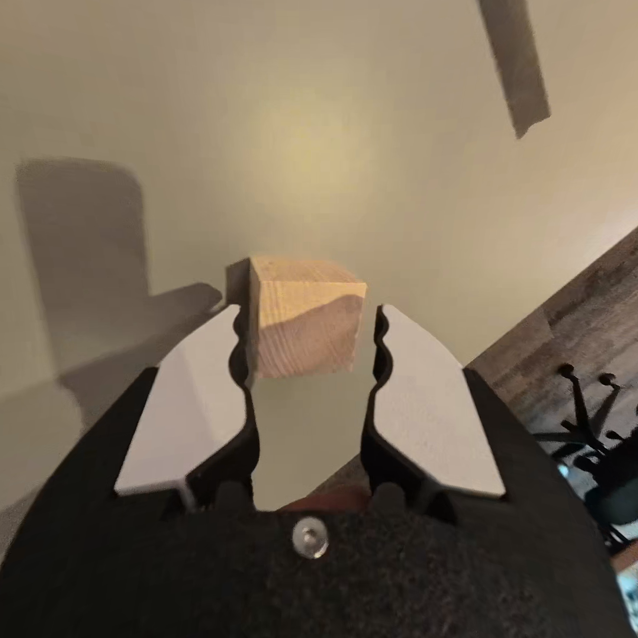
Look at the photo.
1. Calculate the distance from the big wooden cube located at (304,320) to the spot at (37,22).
6.0 in
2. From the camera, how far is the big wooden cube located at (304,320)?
5.5 in
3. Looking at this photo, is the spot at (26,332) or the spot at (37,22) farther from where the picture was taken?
the spot at (26,332)
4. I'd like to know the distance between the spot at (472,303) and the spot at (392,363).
6.8 in
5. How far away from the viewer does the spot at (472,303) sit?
9.2 in
